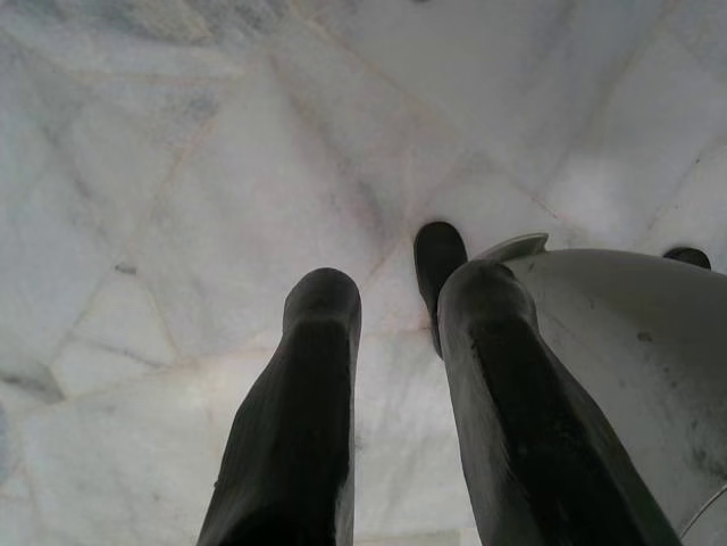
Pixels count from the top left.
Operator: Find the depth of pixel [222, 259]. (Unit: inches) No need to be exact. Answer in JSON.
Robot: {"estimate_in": 25}
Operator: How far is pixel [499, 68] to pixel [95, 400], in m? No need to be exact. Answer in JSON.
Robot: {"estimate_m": 0.72}
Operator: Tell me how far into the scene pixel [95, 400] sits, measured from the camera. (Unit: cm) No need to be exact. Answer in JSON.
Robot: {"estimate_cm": 67}
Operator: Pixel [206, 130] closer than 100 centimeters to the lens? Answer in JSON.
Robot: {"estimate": true}
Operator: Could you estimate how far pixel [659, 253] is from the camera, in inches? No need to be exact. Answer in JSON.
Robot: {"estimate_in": 23}
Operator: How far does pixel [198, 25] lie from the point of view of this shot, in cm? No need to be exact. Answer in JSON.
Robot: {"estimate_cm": 58}
